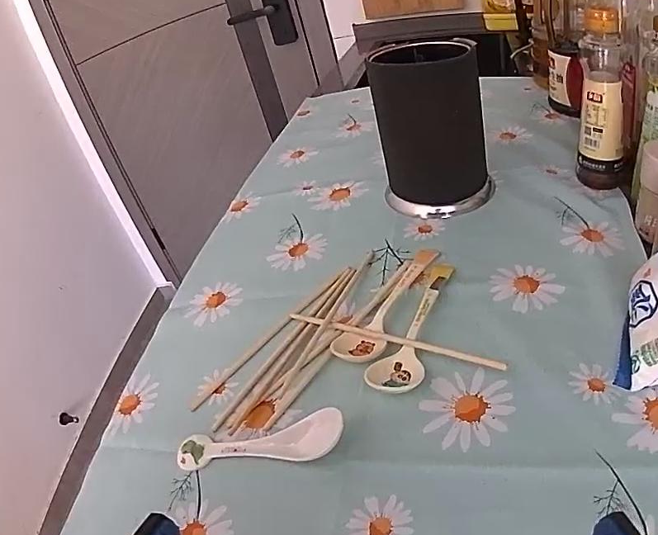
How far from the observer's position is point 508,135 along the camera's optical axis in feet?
2.085

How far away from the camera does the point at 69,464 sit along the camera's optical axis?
4.923ft

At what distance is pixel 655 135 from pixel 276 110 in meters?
1.281

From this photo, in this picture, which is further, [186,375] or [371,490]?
[186,375]

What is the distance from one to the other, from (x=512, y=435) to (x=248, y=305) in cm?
27.6

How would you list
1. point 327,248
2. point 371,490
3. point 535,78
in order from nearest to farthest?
point 371,490
point 327,248
point 535,78

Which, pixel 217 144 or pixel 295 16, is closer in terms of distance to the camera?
pixel 295 16

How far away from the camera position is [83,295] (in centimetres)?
170.5

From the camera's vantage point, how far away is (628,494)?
0.797ft

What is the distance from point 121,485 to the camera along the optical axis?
0.351 metres

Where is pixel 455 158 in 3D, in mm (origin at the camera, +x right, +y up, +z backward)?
(121, 112, -486)

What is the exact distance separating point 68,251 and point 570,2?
165.7 cm

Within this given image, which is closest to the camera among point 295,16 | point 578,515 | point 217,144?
point 578,515

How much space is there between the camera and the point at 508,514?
25.9 centimetres

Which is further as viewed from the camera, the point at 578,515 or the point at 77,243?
the point at 77,243

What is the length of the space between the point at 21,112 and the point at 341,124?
49.64 inches

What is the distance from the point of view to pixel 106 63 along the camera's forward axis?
1495mm

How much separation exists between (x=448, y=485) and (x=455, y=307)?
0.161 meters

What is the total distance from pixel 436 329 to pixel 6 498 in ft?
5.021

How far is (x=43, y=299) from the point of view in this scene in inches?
59.84

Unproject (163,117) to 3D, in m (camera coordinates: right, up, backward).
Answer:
(-0.557, 0.525, -1.610)

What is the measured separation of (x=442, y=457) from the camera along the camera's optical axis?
11.89 inches

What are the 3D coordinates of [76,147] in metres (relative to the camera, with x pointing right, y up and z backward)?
(-0.924, 0.482, -1.674)
